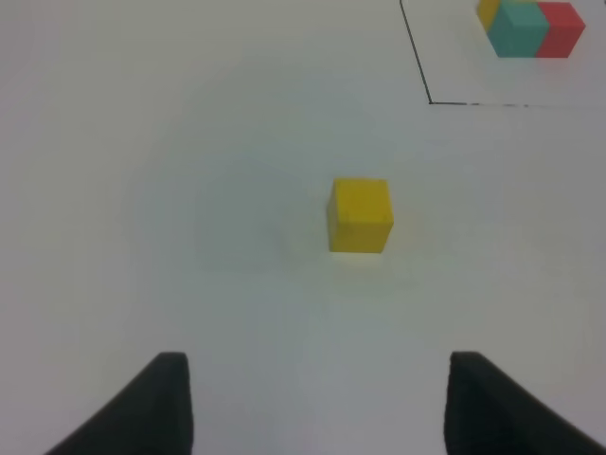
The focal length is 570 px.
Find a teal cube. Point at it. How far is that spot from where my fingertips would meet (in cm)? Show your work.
Where the fingertips would meet: pixel (323, 371), depth ≈ 12.4 cm
Teal cube: pixel (518, 30), depth ≈ 55.7 cm
Ahead = object depth − fingertip depth = 55.7 − 12.4 = 43.3 cm
Right of the fingertips ≈ 19.8 cm
Down from the fingertips ≈ -22.2 cm
Total distance = √(ahead² + right² + down²) = √(43.3² + 19.8² + (-22.2)²) = 52.5 cm
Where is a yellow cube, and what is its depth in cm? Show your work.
Pixel: (361, 217)
Edge pixels: (360, 178), (360, 251)
Size in the image = 251 − 178 = 73 px
Actual size ≈ 5.2 cm
Distance = focal length × actual size ÷ size in the image = 570 × 5.2 ÷ 73 = 40.6 cm
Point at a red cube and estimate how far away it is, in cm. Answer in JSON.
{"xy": [566, 26], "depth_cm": 55.5}
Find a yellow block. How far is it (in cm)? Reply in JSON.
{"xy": [485, 16], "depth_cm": 60.4}
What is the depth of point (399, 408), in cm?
35.3
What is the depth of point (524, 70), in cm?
57.3
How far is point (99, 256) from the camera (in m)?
0.391
